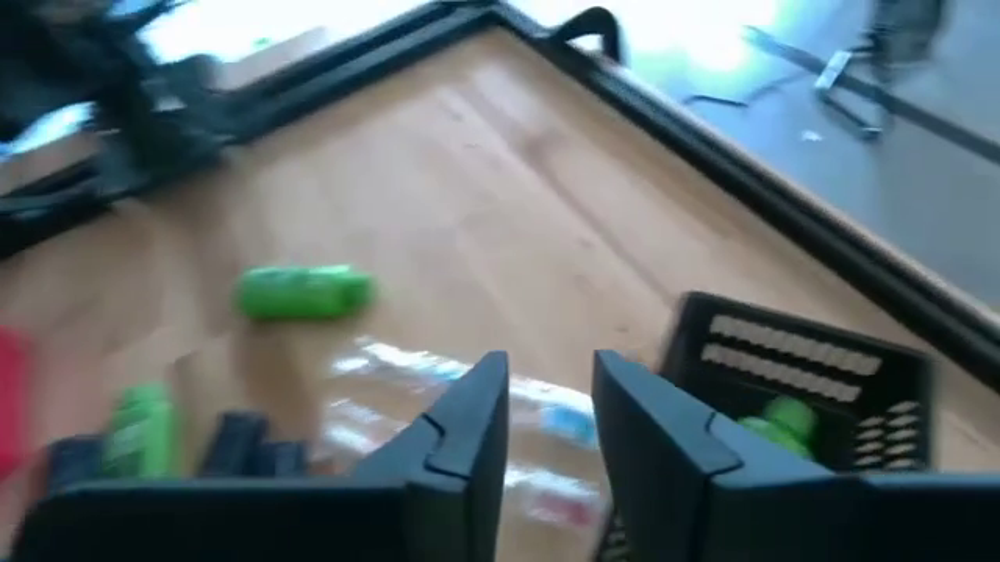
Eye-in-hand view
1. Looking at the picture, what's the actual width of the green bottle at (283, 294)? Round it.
4 centimetres
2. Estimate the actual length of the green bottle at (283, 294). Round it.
10 centimetres
